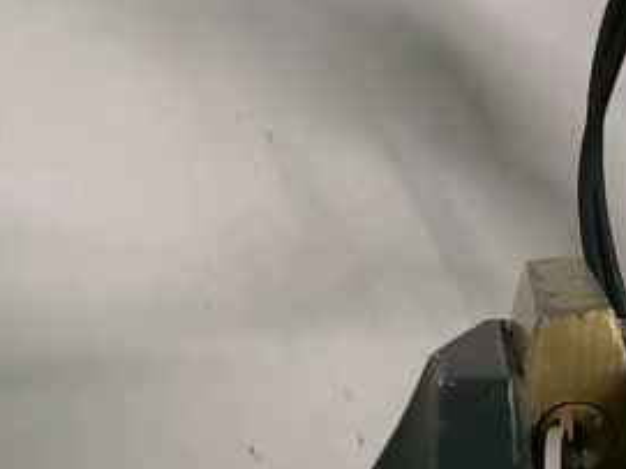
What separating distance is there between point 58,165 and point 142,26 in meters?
0.047

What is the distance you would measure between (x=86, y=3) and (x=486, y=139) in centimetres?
17.6

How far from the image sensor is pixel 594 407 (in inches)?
3.22

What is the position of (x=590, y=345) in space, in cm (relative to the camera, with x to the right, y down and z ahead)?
(2.6, 1.0, 8.3)

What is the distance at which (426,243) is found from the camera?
27.6cm

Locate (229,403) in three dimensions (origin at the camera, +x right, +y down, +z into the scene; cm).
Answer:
(-1.6, 3.4, 18.8)

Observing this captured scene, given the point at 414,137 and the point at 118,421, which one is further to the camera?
the point at 414,137

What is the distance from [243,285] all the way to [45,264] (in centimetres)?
5.0

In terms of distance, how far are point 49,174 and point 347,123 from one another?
10.7cm

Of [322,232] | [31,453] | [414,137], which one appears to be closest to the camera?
[31,453]

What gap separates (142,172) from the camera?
19.2 cm

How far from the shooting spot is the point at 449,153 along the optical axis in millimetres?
308

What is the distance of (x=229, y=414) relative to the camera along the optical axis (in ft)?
0.614

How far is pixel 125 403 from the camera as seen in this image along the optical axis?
16.9 centimetres

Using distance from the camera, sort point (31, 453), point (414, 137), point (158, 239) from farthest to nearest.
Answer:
point (414, 137) → point (158, 239) → point (31, 453)

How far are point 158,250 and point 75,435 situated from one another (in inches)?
1.69

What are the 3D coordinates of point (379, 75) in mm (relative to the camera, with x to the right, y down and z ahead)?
(21, -49, 288)

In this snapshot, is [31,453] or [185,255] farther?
[185,255]

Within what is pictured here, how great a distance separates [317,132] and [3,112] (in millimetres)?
95

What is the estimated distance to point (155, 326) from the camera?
18.0cm

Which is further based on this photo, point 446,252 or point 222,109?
point 446,252

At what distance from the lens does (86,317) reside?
0.553 ft

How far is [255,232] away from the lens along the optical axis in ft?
0.702
